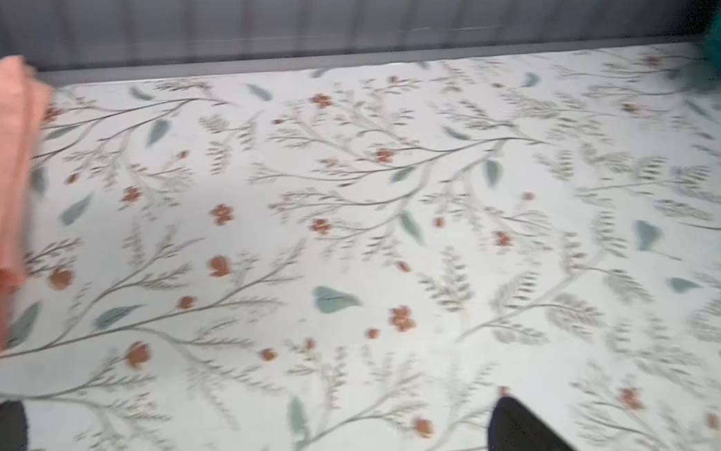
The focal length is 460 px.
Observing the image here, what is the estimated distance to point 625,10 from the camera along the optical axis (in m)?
0.57

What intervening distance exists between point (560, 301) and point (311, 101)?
237 mm

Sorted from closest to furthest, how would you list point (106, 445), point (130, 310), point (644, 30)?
point (106, 445), point (130, 310), point (644, 30)

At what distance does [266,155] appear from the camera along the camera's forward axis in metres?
0.37

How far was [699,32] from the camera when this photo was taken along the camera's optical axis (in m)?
0.64

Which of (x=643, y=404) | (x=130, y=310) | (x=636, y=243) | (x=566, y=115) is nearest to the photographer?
(x=130, y=310)

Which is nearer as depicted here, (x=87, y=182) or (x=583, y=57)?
(x=87, y=182)

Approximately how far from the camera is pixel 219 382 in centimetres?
28.0

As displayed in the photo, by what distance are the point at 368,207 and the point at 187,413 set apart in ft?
0.61

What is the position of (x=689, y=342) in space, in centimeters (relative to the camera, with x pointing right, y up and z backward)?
(21.1, -6.8, -38.2)

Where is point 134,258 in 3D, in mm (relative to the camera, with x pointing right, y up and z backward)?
(-156, -22, -302)

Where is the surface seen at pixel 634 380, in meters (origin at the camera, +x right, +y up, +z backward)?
(0.165, -0.087, -0.356)

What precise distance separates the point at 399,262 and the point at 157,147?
20.6cm

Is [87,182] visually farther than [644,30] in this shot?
No

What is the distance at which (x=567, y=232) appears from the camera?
40.7 centimetres

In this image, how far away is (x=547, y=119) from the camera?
1.550 ft

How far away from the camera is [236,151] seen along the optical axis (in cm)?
36.8

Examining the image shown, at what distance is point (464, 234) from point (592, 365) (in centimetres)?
10.6

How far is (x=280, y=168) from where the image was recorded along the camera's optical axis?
1.215ft

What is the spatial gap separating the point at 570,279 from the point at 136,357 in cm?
30.5

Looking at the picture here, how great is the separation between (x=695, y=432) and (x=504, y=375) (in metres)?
0.11

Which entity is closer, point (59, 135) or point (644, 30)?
point (59, 135)

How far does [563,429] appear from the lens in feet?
1.07
